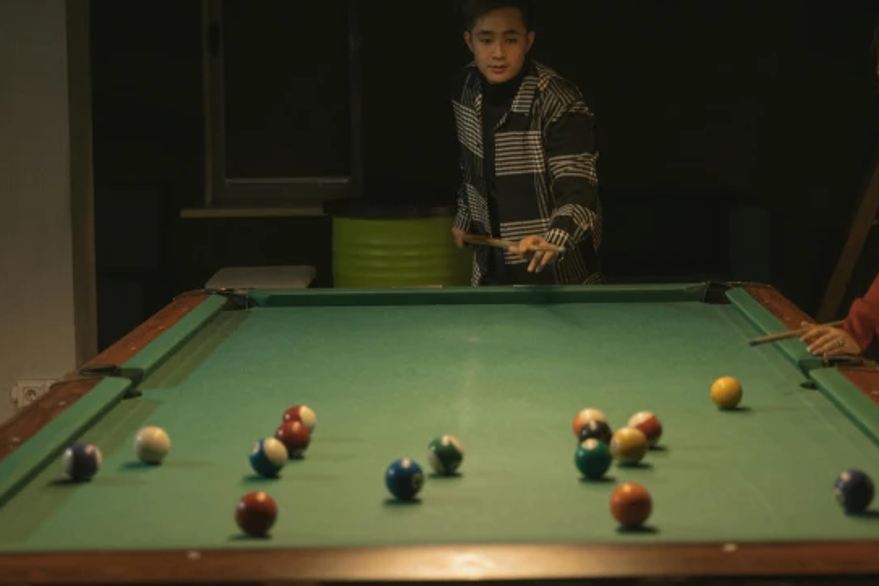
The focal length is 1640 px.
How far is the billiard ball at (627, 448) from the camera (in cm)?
236.5
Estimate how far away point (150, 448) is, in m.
2.418
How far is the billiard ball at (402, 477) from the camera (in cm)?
218.6
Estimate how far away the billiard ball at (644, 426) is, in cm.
247.7
